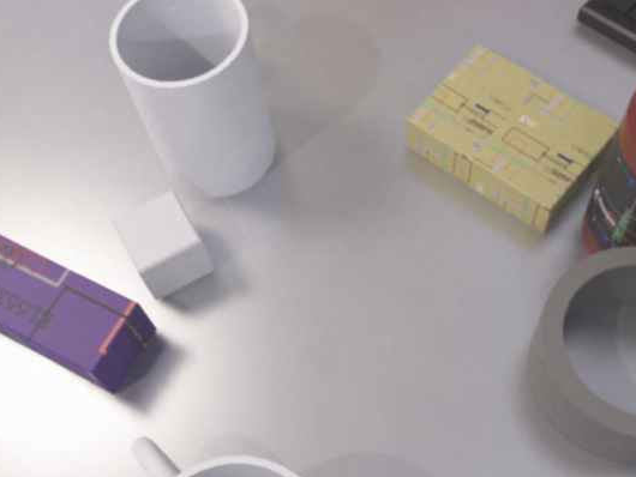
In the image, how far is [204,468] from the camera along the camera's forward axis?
0.342 meters

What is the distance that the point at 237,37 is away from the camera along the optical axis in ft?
1.517

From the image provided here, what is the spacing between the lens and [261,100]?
464mm

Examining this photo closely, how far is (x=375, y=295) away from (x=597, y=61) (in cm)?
21.1

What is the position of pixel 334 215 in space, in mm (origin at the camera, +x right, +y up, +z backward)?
(10, 14, -489)

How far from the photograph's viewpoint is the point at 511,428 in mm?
421

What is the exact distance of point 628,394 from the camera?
0.424 meters

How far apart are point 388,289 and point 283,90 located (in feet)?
0.507

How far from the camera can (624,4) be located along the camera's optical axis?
0.521 meters

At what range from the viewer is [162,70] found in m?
0.485

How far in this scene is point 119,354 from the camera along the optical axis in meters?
0.434

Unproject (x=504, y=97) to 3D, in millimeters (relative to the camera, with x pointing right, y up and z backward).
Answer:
(108, 81, -482)

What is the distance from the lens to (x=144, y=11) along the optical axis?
1.462ft

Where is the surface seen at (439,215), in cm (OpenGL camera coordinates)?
(7.1, 1.4, -48.2)
